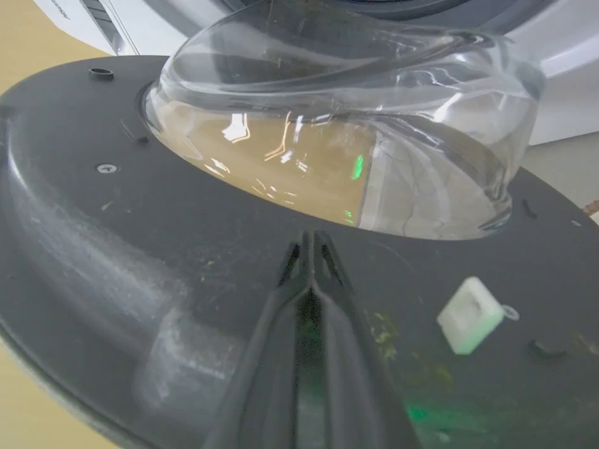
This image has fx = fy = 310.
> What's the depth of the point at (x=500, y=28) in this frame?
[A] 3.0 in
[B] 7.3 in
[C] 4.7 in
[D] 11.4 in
D
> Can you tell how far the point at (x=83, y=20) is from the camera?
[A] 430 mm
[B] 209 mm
A
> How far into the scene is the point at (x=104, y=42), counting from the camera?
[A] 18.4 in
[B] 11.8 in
A
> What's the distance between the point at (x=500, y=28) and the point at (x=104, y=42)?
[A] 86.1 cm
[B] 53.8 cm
B
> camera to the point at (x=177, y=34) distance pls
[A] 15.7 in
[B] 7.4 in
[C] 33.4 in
A
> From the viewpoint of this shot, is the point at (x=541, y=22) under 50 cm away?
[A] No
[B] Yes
B
